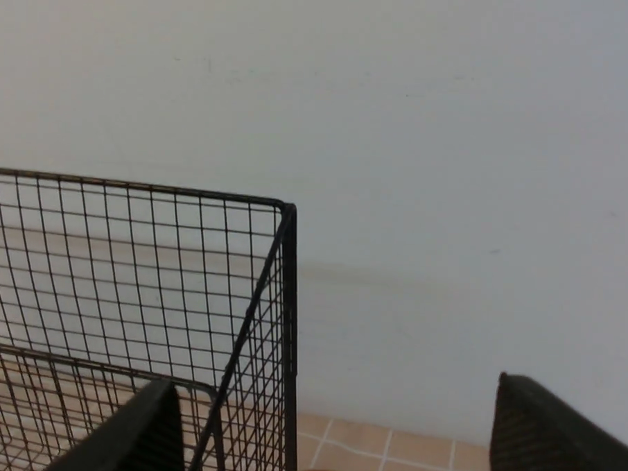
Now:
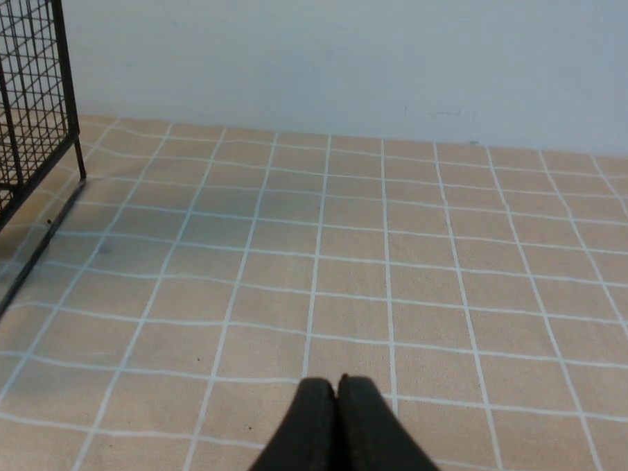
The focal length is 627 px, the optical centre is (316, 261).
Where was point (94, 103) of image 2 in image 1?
[304, 400]
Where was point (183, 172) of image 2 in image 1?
out of view
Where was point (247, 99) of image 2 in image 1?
[481, 418]
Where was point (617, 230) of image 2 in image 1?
out of view
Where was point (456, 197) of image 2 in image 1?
out of view
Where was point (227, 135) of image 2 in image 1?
[455, 459]
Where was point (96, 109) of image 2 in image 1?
[304, 406]
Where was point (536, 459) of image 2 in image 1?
out of view
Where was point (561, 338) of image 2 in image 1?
out of view
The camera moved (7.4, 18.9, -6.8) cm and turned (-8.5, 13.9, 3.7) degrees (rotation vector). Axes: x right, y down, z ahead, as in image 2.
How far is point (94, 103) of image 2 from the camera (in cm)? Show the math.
Same point in image 1: (304, 400)
Lens distortion: small
Without the rotation = (304, 400) rotated by (8.5, -13.9, -3.7) degrees = (156, 313)
Parallax in y = 313 − 103 = 210 px
Pixels from centre = 313 − 261 = 52 px
Depth = (focal length × move down − pixels from centre × move ahead) / parallax = (627 × 18.9 − 52 × (-6.8)) / 210 = (11850.3 − (-353.6)) / 210 = 12203.9 / 210 = 58.1 cm
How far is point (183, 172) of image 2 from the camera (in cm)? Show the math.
Same point in image 1: out of view, so can't triangulate
Estimated depth ≈ 51.7 cm
